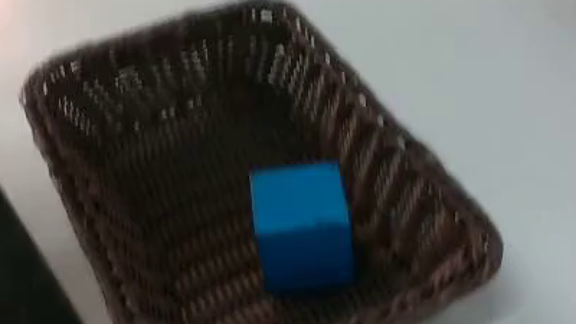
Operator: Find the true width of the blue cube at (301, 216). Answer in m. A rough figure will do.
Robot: 0.05 m
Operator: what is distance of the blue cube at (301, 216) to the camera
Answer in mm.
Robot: 457 mm
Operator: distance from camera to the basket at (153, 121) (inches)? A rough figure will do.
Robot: 24 in
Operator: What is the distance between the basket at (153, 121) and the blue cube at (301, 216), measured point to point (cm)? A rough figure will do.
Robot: 19 cm
